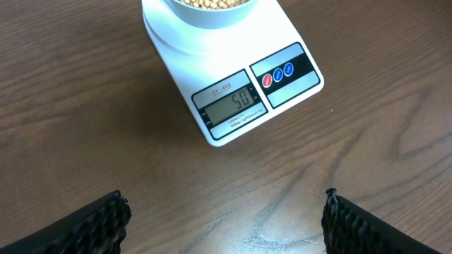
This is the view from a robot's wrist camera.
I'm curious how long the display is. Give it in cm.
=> 5.1 cm
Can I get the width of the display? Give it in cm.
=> 2.0 cm
